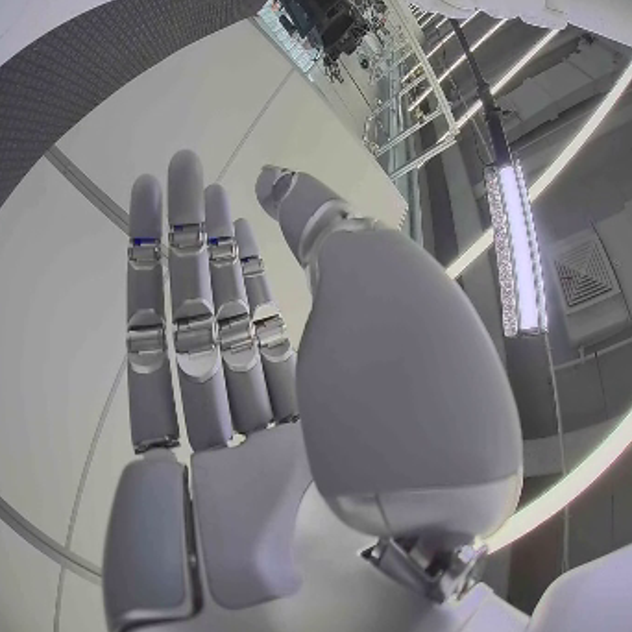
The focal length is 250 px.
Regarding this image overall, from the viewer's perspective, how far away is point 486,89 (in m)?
0.498

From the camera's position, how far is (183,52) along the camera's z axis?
30.61 inches

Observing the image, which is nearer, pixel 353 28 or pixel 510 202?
pixel 510 202

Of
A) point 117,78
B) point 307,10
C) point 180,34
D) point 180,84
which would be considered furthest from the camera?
point 307,10

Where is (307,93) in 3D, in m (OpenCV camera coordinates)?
(-0.047, -0.939, 1.108)

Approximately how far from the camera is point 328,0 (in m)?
1.081

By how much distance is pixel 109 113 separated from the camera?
0.688 metres

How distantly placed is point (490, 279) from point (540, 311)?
206.1 centimetres

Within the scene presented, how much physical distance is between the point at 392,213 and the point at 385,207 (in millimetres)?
70

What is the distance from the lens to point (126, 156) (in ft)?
2.584

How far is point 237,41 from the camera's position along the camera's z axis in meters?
0.879

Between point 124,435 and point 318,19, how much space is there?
224.1 centimetres

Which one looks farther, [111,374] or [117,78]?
[111,374]

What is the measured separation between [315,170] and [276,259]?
44.1 centimetres

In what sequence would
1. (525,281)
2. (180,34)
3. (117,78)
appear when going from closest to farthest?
1. (117,78)
2. (180,34)
3. (525,281)

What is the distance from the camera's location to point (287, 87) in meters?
1.062

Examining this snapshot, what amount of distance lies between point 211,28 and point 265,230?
2.908 ft

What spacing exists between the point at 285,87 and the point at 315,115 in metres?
0.201

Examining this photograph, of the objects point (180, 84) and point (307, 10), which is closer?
point (180, 84)

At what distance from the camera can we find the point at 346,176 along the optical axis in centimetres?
133.5

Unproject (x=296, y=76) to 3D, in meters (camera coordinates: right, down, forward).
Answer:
(-0.106, -0.995, 1.058)

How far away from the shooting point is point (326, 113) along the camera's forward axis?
1.178 metres

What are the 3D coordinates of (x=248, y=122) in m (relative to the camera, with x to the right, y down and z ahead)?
(-0.333, -0.740, 1.034)
